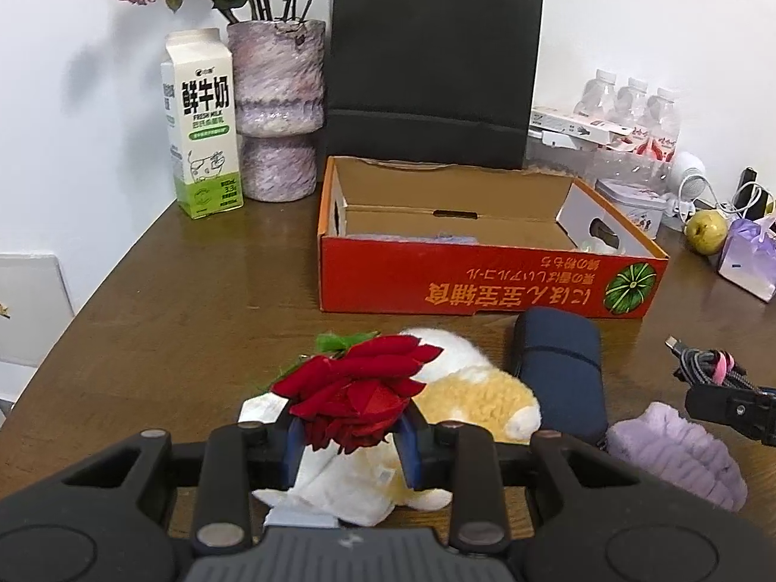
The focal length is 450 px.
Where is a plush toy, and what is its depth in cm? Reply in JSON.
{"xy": [359, 488], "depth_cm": 21.0}
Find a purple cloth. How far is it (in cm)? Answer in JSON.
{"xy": [673, 448], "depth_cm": 20.2}
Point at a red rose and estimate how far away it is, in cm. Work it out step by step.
Pixel: (349, 399)
Edge pixels: (345, 353), (394, 424)
Span in the image = √((394 − 345)² + (424 − 353)²) = 86 px
Actual span ≈ 2.6 cm
Distance from the camera = focal length × actual span / span in the image = 450 × 2.6 / 86 = 13.6 cm
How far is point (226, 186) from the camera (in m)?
0.533
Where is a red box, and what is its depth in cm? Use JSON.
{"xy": [521, 230], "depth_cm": 53.4}
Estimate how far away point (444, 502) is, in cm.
20.1
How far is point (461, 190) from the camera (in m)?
0.540
